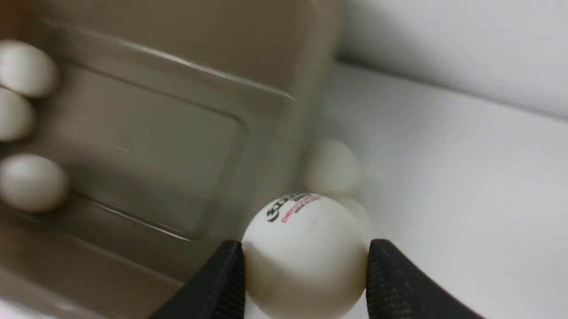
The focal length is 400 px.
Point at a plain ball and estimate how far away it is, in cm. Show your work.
Position in the image: (28, 68)
Endpoints: (21, 94), (33, 46)
Size in pixels = sqrt((33 - 21)**2 + (94 - 46)**2) = 49 px
Real size ~ 4.0 cm
Depth = focal length * real size / size in pixels = 400 * 4.0 / 49 = 32.7 cm
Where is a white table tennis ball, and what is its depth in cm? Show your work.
Position in the image: (304, 245)
Endpoints: (245, 256), (366, 256)
Size in pixels = 366 - 245 = 121 px
Real size ~ 3.4 cm
Depth = focal length * real size / size in pixels = 400 * 3.4 / 121 = 11.2 cm
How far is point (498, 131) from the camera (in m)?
0.297
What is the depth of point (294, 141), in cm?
20.6
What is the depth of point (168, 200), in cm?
30.2
